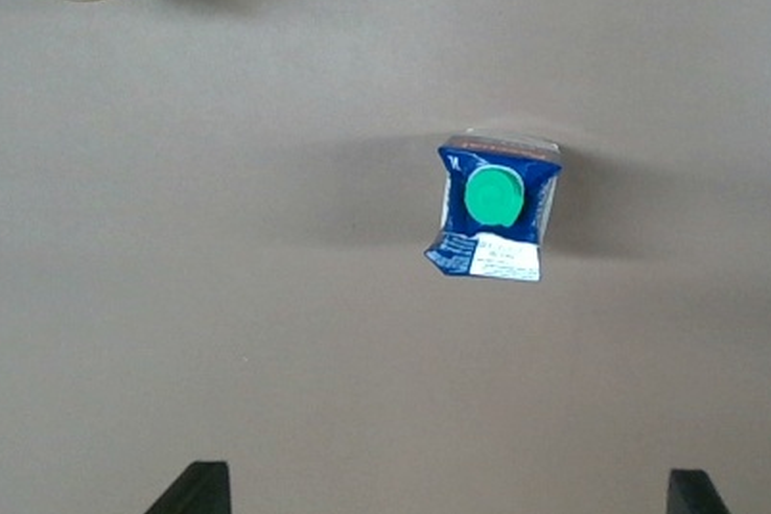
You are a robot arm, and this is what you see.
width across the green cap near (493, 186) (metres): 0.032
